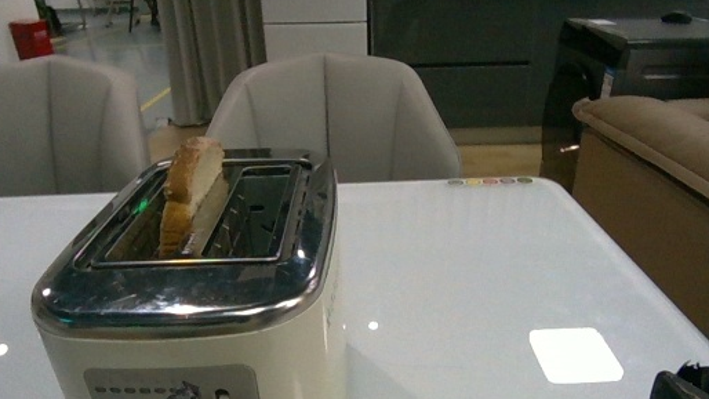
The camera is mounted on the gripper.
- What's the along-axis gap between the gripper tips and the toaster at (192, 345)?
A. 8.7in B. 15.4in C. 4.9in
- C
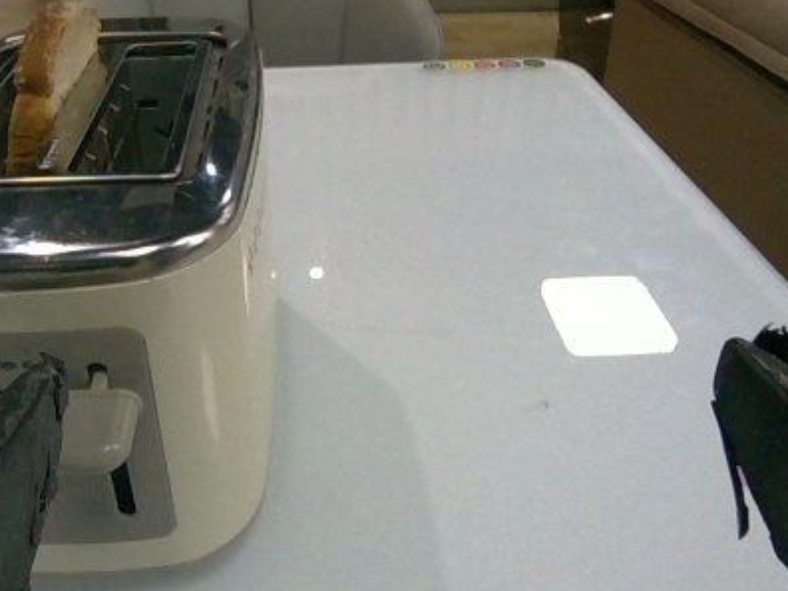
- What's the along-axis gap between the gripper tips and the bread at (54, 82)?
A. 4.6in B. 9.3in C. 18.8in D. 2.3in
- B
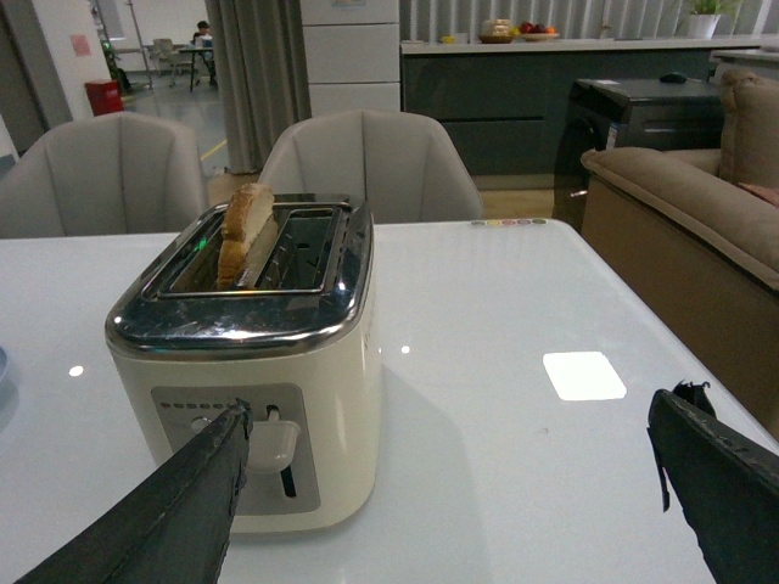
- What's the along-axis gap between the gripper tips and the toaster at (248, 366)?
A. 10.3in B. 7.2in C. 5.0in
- C
